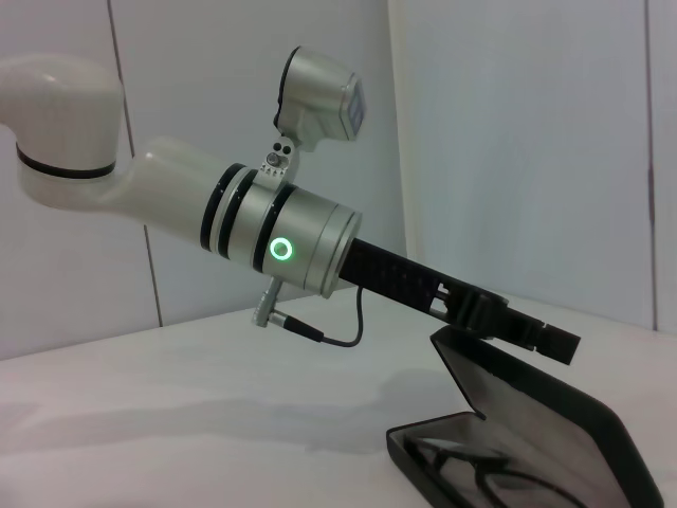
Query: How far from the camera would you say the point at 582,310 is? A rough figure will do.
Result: Approx. 70 cm.
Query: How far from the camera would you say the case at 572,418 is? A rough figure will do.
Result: Approx. 31 cm.
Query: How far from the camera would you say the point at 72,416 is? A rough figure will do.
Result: Approx. 54 cm.
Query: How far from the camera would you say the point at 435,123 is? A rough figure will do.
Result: Approx. 86 cm.
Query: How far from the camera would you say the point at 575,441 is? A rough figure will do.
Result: Approx. 31 cm.
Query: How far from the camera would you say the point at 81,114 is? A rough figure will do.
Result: Approx. 32 cm.
